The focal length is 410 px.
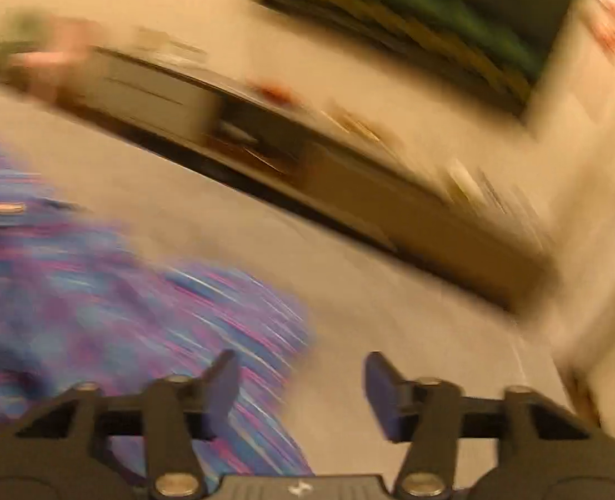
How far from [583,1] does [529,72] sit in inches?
22.32

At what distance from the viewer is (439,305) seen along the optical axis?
0.672 meters

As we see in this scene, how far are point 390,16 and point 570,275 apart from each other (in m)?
1.502

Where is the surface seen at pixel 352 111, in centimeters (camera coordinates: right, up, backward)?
(22.1, 67.5, -194.4)

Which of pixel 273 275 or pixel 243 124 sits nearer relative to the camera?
pixel 273 275

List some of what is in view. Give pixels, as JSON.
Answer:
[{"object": "shirt", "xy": [48, 289]}]

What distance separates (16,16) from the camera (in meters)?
1.876

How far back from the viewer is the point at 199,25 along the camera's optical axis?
1.855 meters

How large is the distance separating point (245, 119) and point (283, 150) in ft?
0.787

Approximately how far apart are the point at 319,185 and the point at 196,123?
597 millimetres

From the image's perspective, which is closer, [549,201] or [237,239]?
[237,239]

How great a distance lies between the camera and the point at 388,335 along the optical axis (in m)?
0.525

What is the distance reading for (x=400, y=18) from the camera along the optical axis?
1.648 m

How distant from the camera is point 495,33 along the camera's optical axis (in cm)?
160.4

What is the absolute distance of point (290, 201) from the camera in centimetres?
195.8

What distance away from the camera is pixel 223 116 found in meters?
1.755

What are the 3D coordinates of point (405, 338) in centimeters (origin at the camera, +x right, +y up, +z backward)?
(13.2, -11.7, -53.8)

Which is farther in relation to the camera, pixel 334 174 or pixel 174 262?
pixel 334 174
